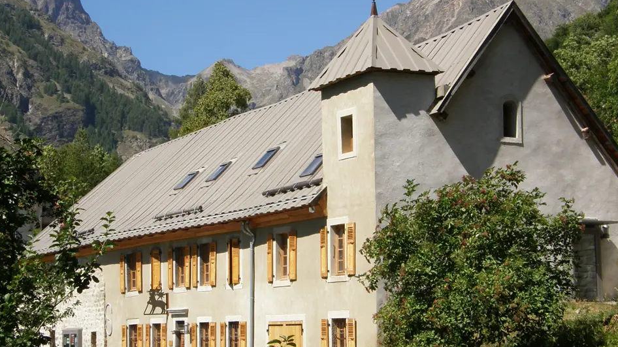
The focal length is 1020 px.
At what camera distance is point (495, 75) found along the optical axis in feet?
89.5

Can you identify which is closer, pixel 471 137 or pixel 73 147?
pixel 471 137

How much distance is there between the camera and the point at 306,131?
3230cm

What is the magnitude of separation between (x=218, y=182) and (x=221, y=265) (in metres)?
3.48

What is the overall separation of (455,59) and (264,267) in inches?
318

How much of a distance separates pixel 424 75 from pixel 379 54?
1.34m

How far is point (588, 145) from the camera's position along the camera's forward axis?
94.6ft

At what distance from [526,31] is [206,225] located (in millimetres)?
10861

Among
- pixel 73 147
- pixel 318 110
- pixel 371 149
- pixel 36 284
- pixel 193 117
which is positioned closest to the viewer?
pixel 36 284

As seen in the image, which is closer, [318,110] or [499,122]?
[499,122]

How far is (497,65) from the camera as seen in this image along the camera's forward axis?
27327 millimetres

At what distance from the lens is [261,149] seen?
3433cm

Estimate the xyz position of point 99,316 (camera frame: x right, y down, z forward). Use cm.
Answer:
(-794, 544, 3883)

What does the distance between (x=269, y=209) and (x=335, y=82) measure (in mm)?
3945

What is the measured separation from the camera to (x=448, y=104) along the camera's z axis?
2625cm

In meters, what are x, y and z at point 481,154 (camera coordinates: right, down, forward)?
(4.54, -0.51, 26.91)

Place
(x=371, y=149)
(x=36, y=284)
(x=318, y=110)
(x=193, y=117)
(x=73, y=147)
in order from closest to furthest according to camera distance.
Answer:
(x=36, y=284)
(x=371, y=149)
(x=318, y=110)
(x=193, y=117)
(x=73, y=147)

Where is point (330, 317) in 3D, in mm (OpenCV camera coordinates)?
(561, 3697, 26312)

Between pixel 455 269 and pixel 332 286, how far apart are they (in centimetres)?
699

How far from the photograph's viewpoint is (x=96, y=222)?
41.1 meters

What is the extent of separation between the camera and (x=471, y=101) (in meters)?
26.8

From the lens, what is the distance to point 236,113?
62.8 meters

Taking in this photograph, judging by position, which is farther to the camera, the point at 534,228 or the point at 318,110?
the point at 318,110
